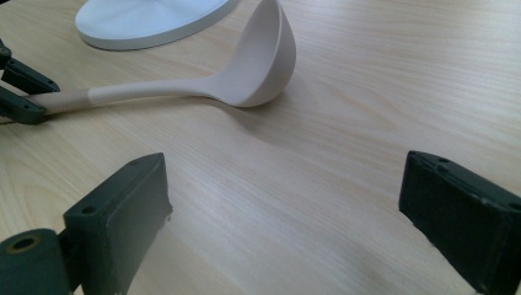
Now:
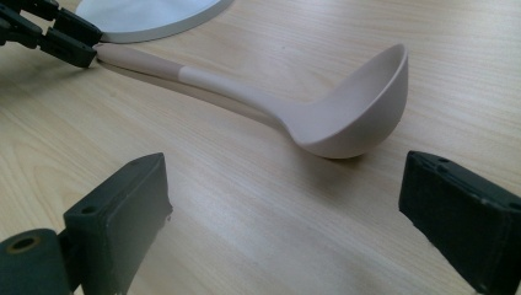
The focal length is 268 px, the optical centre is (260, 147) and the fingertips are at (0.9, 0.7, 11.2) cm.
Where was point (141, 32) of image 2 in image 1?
[140, 39]
